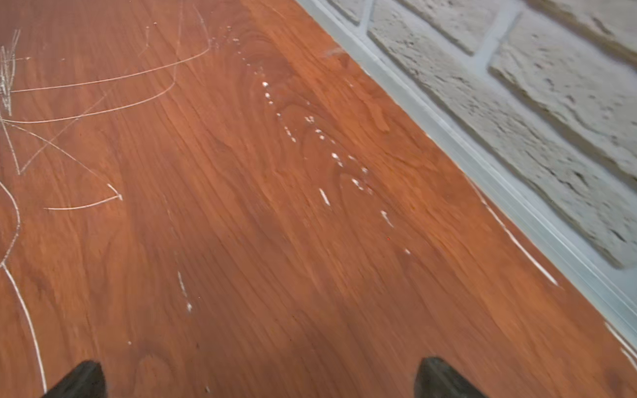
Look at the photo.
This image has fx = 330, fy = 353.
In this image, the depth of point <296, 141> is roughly twenty-two centimetres.
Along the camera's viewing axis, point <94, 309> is fifteen centimetres out.
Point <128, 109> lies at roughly twenty-one centimetres from the camera.
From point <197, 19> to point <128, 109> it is eleven centimetres.
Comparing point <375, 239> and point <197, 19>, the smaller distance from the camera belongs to point <375, 239>.
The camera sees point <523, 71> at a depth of twenty-three centimetres.
